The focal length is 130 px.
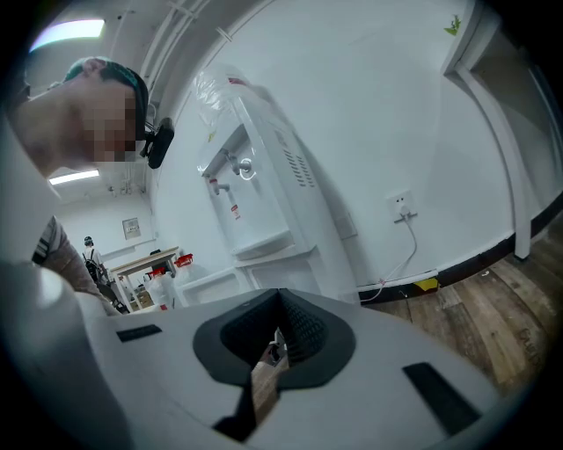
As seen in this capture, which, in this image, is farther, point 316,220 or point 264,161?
point 316,220

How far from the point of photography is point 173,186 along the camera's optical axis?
4.685 feet

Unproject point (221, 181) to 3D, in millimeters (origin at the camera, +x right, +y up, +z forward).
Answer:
(-202, 138, 417)

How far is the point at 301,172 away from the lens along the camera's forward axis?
0.398m

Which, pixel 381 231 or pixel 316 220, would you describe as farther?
pixel 381 231

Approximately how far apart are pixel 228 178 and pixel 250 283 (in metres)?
0.365

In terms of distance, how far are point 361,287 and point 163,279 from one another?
4.536 ft

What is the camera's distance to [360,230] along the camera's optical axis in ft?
1.476

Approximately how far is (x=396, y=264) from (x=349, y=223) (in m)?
0.241

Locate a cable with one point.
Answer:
[412, 236]

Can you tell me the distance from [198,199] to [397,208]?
1.334m

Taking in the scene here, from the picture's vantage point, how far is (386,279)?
41.6cm

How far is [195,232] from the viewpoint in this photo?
1.219 m

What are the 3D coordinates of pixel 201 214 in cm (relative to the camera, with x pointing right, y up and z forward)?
(-69.6, 7.3, 106.7)

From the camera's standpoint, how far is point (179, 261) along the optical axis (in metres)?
0.784

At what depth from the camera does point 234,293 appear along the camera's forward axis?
0.463 metres

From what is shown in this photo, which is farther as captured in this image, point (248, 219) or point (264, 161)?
point (248, 219)

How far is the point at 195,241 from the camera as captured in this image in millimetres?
1269
